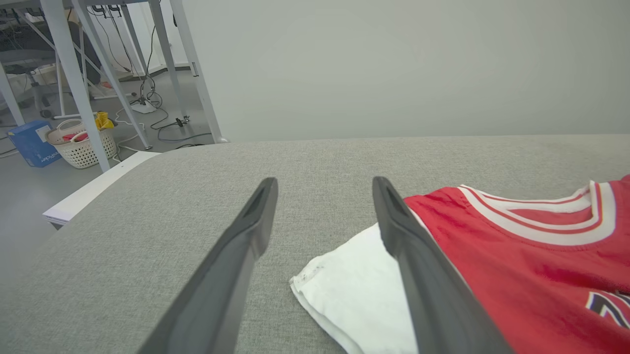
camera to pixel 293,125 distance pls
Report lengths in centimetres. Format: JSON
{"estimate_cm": 65.7}
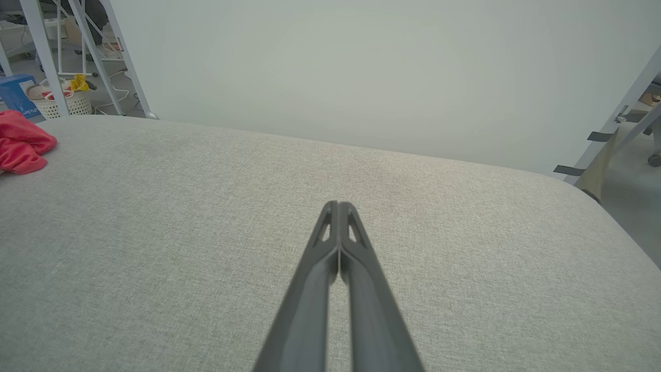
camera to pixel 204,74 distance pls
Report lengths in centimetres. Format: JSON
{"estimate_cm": 65.9}
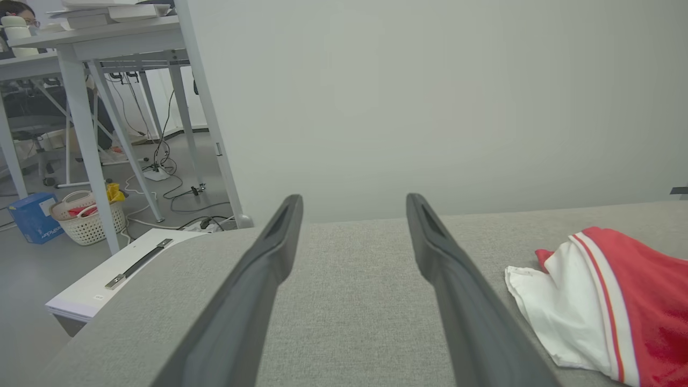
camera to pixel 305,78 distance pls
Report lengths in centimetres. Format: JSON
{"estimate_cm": 56.6}
